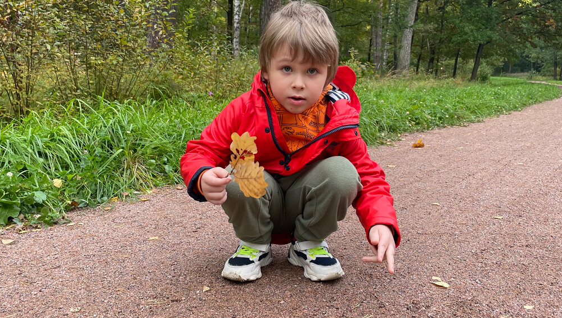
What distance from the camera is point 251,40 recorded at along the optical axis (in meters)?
21.8

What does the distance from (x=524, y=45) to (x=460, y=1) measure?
4.97 meters

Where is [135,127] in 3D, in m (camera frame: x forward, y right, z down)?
(3.54, -1.25, -0.27)

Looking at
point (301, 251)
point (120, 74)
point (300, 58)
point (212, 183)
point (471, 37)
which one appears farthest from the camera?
point (471, 37)

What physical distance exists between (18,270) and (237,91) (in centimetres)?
415

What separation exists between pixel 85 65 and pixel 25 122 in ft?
3.32

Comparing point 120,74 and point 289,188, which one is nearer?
point 289,188

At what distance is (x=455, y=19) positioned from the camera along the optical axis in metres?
19.8

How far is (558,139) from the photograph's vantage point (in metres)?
5.81

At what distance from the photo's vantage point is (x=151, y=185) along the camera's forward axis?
3.29 meters

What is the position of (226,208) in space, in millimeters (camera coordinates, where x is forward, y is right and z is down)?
(1775, -235, 212)

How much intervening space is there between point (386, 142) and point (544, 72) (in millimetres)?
53402

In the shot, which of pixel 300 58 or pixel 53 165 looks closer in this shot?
pixel 300 58

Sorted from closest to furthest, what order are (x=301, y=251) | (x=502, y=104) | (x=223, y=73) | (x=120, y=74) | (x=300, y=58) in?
(x=300, y=58)
(x=301, y=251)
(x=120, y=74)
(x=223, y=73)
(x=502, y=104)

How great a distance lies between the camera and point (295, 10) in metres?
1.77

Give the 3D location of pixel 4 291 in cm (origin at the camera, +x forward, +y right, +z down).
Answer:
(175, -118, 57)

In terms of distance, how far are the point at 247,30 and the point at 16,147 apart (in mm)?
19808

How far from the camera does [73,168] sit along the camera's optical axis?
9.89ft

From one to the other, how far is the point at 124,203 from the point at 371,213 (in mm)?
1988

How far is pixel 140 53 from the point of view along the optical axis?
4382 millimetres

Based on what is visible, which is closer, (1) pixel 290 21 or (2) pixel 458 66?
(1) pixel 290 21

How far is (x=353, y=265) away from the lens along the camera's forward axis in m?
2.05

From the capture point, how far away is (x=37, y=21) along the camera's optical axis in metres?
3.72
